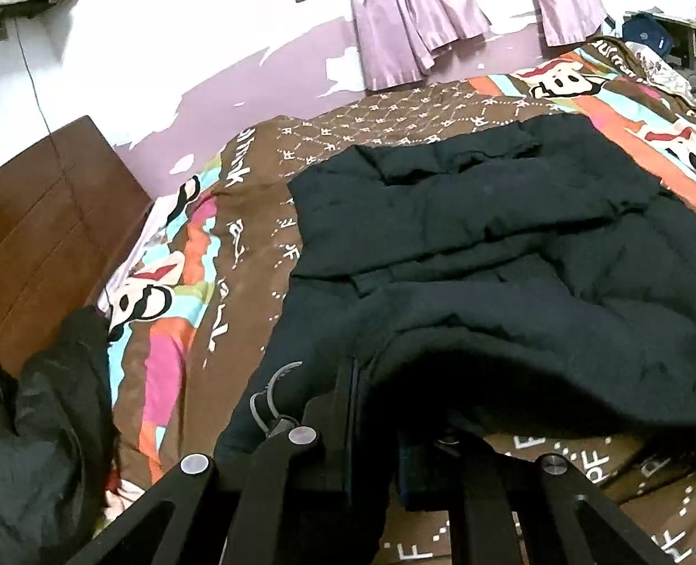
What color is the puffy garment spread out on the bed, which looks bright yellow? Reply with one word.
Black
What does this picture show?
A gripper is at a dark puffy garment lying on a bed with a brown, colorfully bordered cover, in a room with a patchy purple and white wall.
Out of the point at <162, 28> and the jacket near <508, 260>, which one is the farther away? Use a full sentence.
Depth comparison of the point at <162, 28> and the jacket near <508, 260>: the farther is the point at <162, 28>.
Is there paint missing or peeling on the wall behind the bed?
Yes, in several patches.
